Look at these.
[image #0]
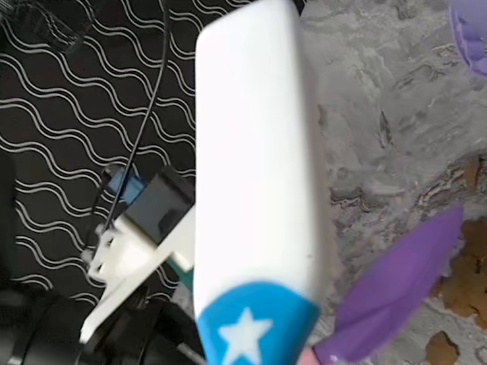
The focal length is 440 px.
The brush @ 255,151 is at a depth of 12 centimetres.
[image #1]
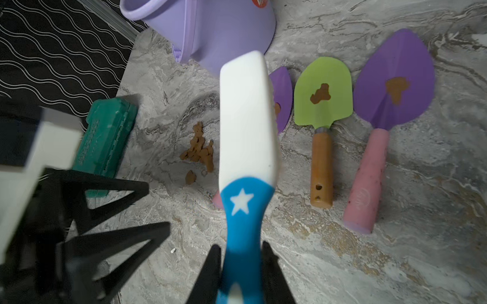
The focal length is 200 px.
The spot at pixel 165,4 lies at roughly 22 centimetres from the camera.
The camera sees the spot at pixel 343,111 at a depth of 24 centimetres.
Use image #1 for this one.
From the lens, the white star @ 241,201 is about 9 centimetres away.
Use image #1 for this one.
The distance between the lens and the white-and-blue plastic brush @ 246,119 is 11 centimetres.
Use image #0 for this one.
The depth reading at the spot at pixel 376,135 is 49 centimetres.
